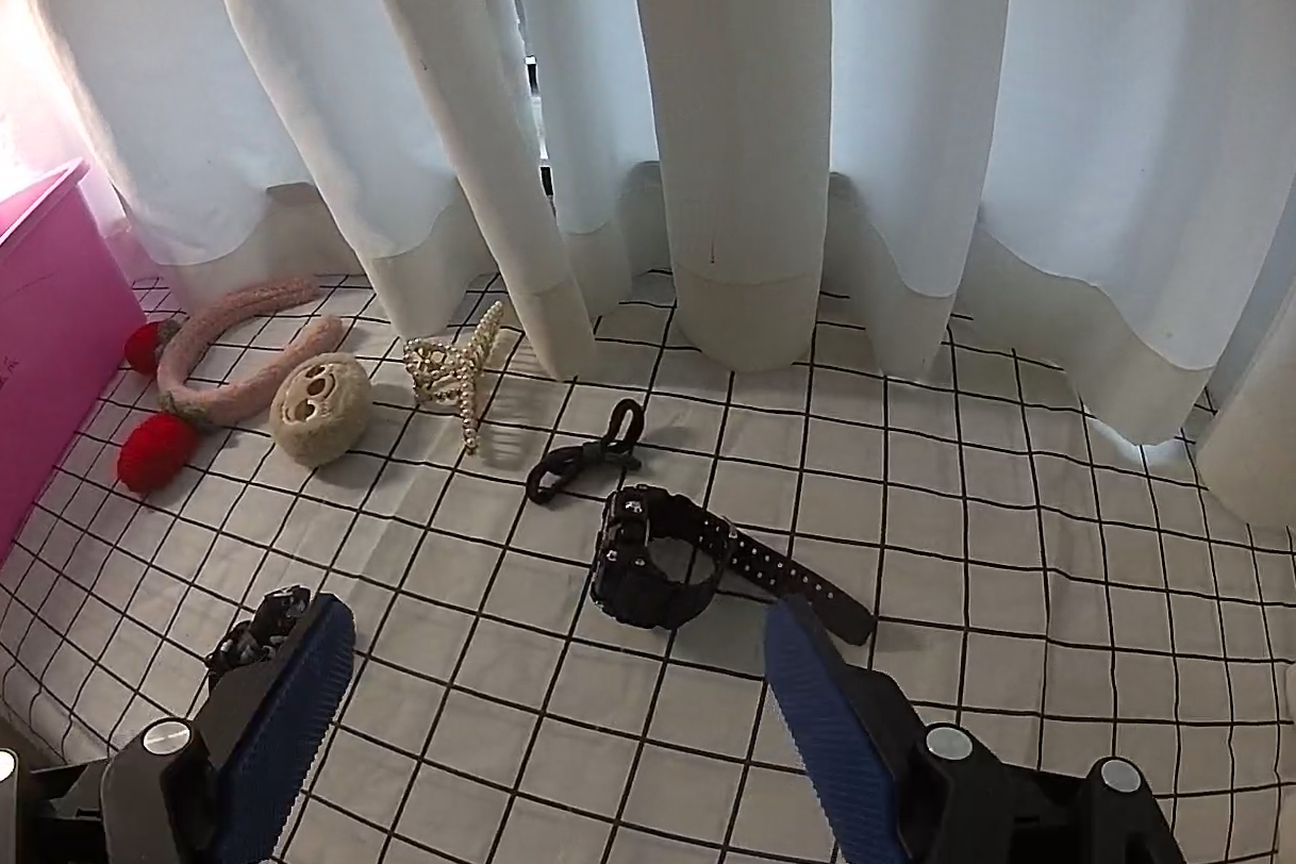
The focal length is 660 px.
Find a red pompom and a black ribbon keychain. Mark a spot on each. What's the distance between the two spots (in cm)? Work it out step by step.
Red pompom: at (158, 448), depth ≈ 39.6 cm
Black ribbon keychain: at (612, 448), depth ≈ 35.4 cm
Difference in the image plane ≈ 30.8 cm
Depth difference = 39.6 - 35.4 = 4.2 cm
Total distance = sqrt(difference in the image plane^2 + depth difference^2) = sqrt(30.8^2 + 4.2^2) = 31.1 cm
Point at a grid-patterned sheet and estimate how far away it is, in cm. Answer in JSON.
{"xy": [559, 817], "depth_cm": 25.0}
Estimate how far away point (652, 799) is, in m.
0.249
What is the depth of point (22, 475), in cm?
41.7
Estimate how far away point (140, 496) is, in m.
0.413
